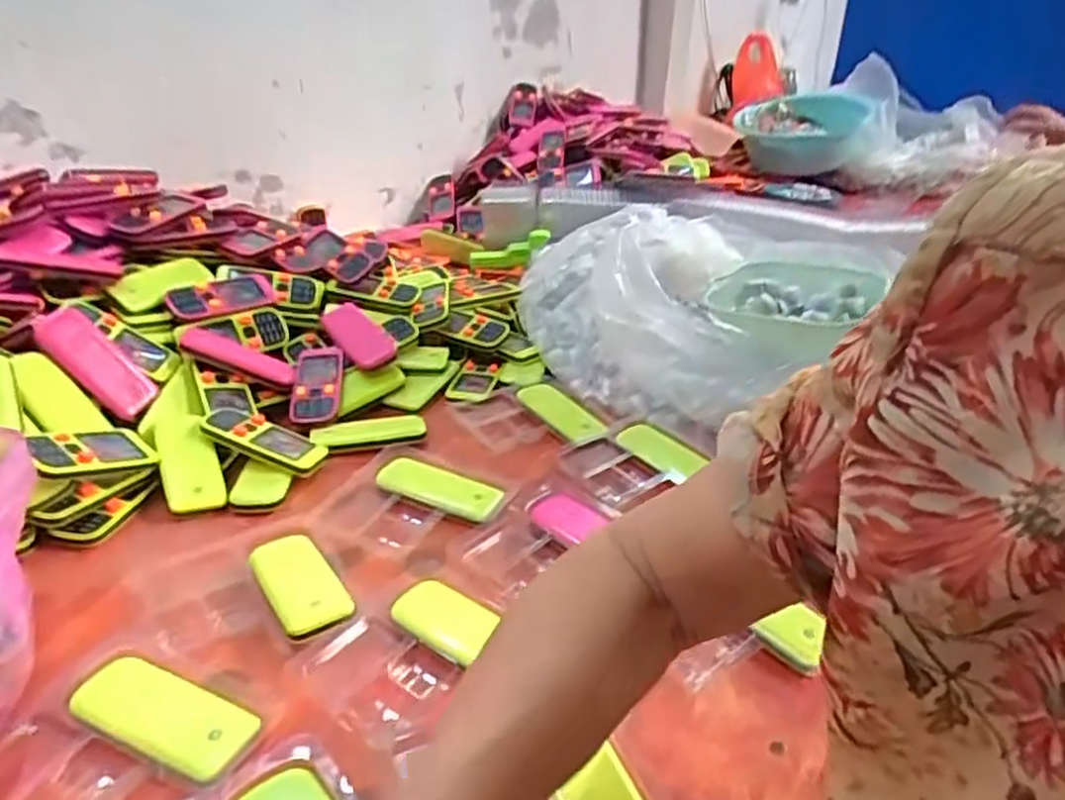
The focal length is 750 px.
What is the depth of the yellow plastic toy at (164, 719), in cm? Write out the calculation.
Opposite edges: (87, 678), (240, 754)
True span across the line of sight ≈ 9.4 cm
Span in the image = sqrt((240 - 87)^2 + (754 - 678)^2) = 171 px
Distance = focal length * true span / span in the image = 750 * 9.4 / 171 = 41.2 cm
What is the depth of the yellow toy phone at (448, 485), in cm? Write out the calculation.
Opposite edges: (381, 468), (498, 509)
True span across the line of sight ≈ 10.2 cm
Span in the image = sqrt((498 - 381)^2 + (509 - 468)^2) = 124 px
Distance = focal length * true span / span in the image = 750 * 10.2 / 124 = 61.7 cm
